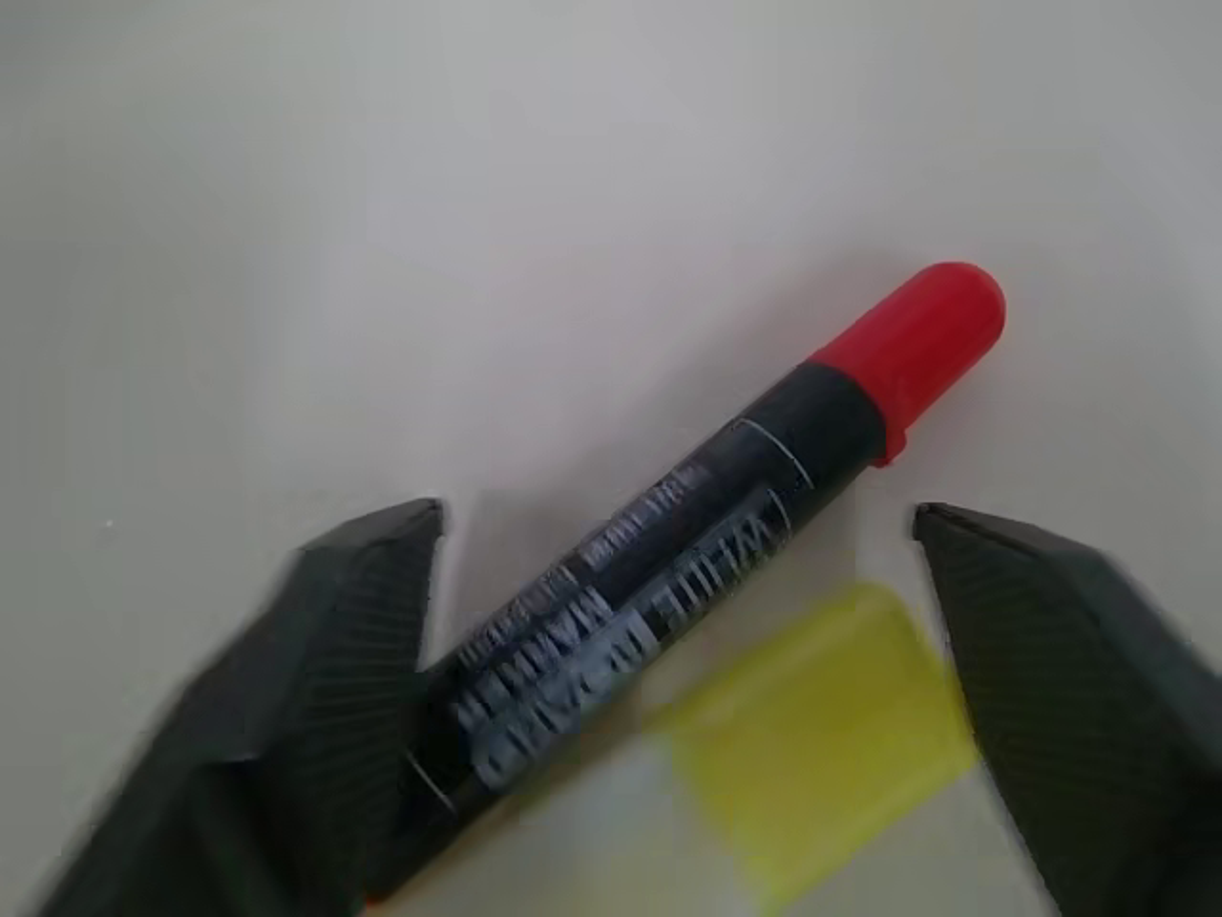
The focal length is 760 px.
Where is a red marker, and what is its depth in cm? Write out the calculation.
Location: (715, 507)
Edges: (618, 514), (704, 613)
Size in pixels = √((704 − 618)² + (613 − 514)²) = 131 px
Physical size ≈ 1.8 cm
Distance from the camera = focal length × physical size ÷ size in pixels = 760 × 1.8 ÷ 131 = 10.4 cm
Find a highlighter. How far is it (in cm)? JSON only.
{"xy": [823, 738], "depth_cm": 10.2}
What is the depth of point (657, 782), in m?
0.101
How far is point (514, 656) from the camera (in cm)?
9.5
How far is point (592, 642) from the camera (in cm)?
9.5
